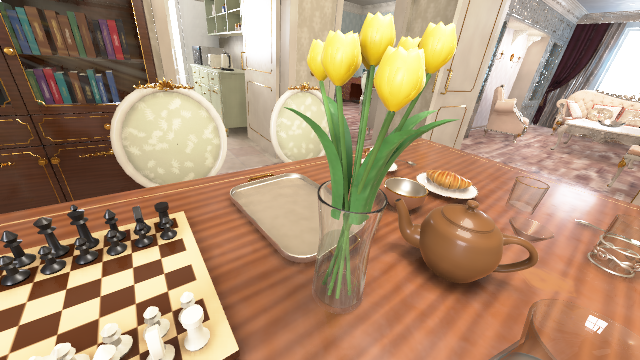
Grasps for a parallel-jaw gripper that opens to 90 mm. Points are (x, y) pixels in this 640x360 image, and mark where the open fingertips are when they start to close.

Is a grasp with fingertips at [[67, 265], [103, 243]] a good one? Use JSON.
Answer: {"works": false, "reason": "blocked"}

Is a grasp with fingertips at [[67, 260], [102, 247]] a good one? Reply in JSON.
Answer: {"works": true}

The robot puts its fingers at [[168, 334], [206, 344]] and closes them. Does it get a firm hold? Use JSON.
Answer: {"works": false, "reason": "blocked"}

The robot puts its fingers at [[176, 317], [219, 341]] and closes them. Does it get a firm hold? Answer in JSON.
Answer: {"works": true}

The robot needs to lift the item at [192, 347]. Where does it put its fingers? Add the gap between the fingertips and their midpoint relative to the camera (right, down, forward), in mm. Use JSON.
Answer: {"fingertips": [[174, 340], [214, 321]], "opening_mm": 45, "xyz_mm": [-155, 187, 304]}

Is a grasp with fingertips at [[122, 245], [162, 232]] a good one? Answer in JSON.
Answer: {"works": false, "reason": "blocked"}

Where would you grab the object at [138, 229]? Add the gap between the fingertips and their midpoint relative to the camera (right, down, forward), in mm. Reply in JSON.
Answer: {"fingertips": [[130, 242], [155, 234]], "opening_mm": 39, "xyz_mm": [-326, 108, 451]}

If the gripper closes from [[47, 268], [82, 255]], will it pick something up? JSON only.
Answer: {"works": false, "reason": "blocked"}

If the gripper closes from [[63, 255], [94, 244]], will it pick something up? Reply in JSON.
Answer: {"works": false, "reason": "misses"}

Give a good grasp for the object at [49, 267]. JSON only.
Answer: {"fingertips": [[33, 269], [68, 255]]}

